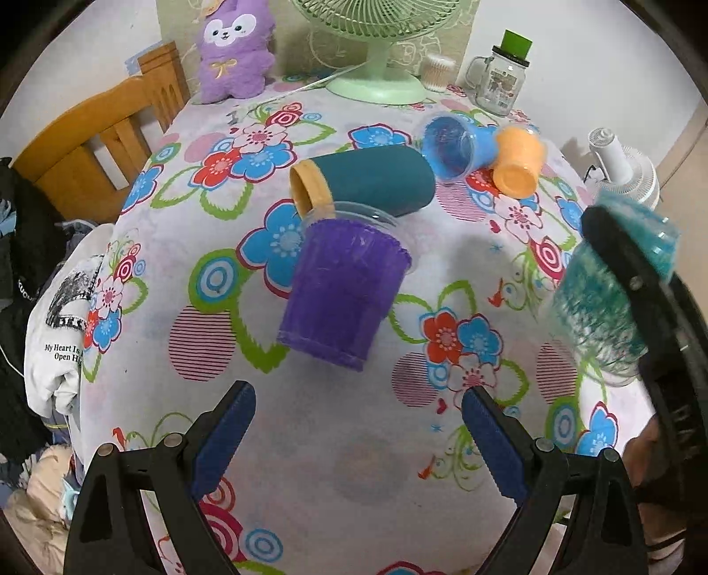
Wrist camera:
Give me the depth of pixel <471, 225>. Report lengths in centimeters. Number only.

23.8

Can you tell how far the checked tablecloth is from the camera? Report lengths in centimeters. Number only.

Not in frame

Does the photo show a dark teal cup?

Yes

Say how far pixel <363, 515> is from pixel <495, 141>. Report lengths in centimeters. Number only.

38.2

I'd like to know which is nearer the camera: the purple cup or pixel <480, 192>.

purple cup

